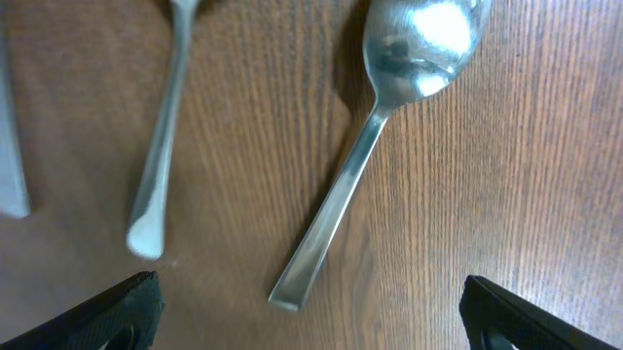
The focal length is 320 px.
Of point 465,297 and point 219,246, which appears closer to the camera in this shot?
point 465,297

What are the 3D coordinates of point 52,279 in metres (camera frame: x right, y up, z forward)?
(-0.147, -0.061, 0.179)

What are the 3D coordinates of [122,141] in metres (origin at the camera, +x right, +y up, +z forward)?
(-0.087, 0.015, 0.146)

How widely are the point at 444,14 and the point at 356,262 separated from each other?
4.65 inches

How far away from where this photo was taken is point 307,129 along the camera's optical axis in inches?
5.52

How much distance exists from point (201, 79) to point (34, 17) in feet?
0.232

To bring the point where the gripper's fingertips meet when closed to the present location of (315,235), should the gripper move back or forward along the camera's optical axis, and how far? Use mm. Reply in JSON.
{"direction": "forward", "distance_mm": 65}

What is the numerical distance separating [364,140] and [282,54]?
0.050 m

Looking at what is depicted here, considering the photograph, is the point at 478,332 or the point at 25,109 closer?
the point at 478,332

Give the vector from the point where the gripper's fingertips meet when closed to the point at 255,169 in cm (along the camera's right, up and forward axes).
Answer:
(-2.5, 3.7, 5.4)

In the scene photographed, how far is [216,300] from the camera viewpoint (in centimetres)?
17.9

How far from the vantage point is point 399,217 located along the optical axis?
154 mm

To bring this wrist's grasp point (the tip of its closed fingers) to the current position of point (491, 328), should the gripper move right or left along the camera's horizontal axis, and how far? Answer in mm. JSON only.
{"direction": "right", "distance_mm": 47}

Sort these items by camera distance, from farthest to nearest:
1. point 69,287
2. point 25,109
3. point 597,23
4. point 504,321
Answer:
point 69,287 → point 25,109 → point 597,23 → point 504,321

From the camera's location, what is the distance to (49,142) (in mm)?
148

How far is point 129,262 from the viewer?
0.172 m

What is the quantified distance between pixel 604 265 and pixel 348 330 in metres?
0.137

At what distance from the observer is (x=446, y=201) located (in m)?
0.150

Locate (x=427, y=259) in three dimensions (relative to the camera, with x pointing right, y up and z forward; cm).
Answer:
(6.1, -4.4, 16.2)

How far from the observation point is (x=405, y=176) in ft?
0.480

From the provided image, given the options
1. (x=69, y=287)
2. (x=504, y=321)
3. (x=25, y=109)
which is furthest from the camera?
(x=69, y=287)

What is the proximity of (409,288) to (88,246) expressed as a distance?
17.5 centimetres

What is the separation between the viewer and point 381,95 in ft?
0.389

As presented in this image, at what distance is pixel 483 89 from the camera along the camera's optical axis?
0.428ft

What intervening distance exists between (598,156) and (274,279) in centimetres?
16.4

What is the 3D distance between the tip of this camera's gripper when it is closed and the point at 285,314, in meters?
0.098
